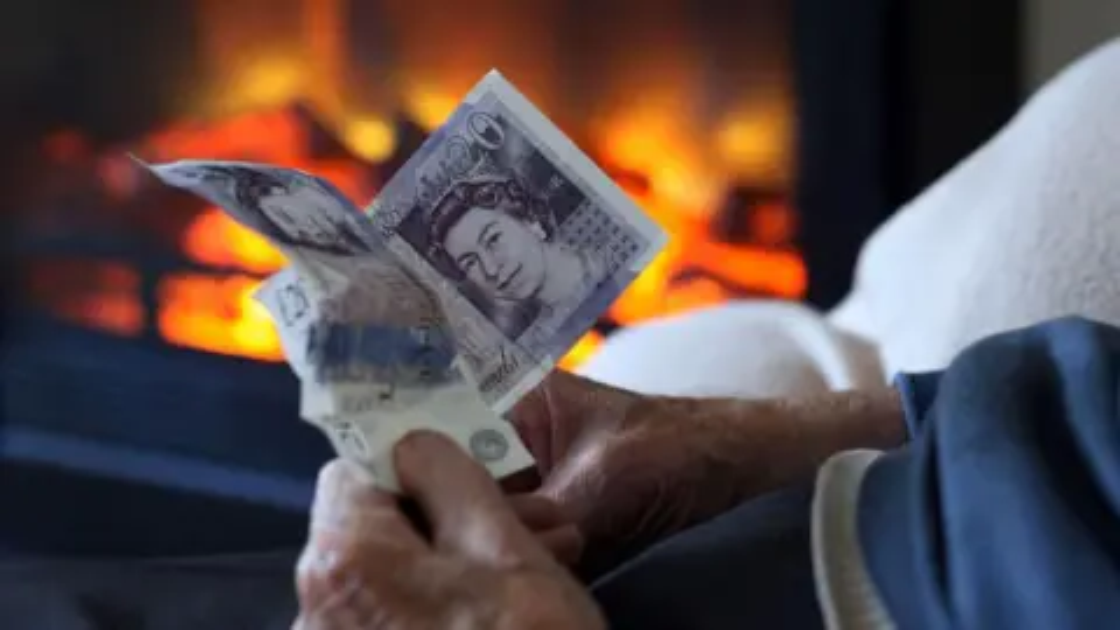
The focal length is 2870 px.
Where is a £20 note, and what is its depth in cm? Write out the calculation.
Position in the image: (355, 320)
Edge pixels: (225, 162), (495, 474)
Size in pixels = sqrt((495 - 225)^2 + (474 - 162)^2) = 413 px
Actual size: about 13.5 cm
Depth = focal length * actual size / size in pixels = 2870 * 13.5 / 413 = 93.8 cm
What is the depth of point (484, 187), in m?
1.051
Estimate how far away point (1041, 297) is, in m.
1.188
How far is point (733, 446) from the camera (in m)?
1.088
